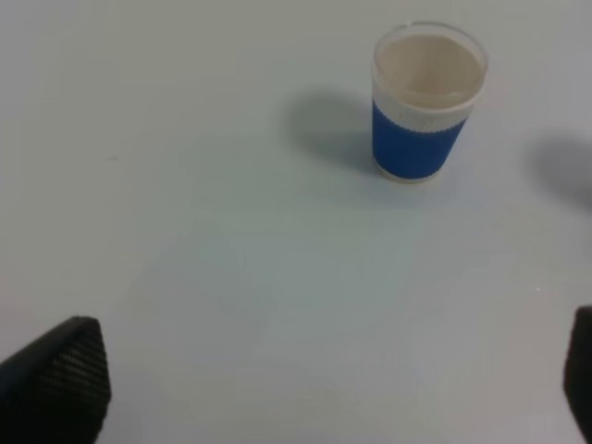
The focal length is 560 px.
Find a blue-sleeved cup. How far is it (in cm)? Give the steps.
Position in the image: (430, 65)
Edges: (429, 22), (429, 178)
Size in the image = 178 - 22 = 156 px
Actual size ≈ 10.7 cm
Distance = focal length * actual size / size in the image = 560 * 10.7 / 156 = 38.4 cm
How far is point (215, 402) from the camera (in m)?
0.331
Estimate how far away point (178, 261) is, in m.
0.381
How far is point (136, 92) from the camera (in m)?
0.464
